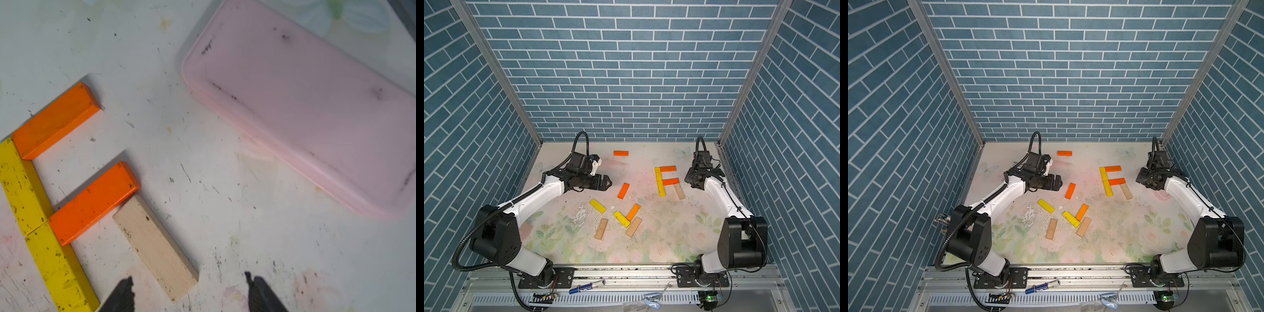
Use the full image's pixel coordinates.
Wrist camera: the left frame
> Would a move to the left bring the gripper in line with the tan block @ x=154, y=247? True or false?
true
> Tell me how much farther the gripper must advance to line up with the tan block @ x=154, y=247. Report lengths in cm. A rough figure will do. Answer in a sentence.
The forward offset of the tan block @ x=154, y=247 from the gripper's fingertips along the gripper's pointing direction is 9 cm.
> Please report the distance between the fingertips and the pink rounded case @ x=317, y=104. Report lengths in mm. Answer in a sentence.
From the fingertips, the distance to the pink rounded case @ x=317, y=104 comes to 156 mm.
